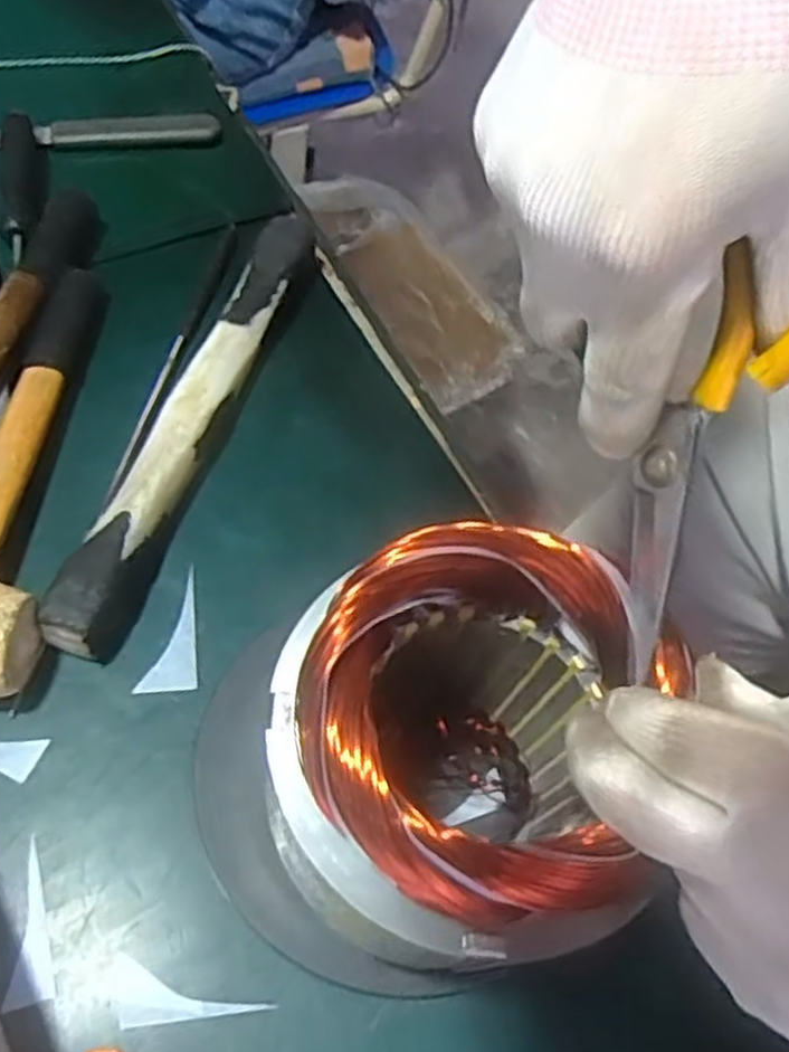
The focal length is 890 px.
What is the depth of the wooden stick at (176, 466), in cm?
52.9
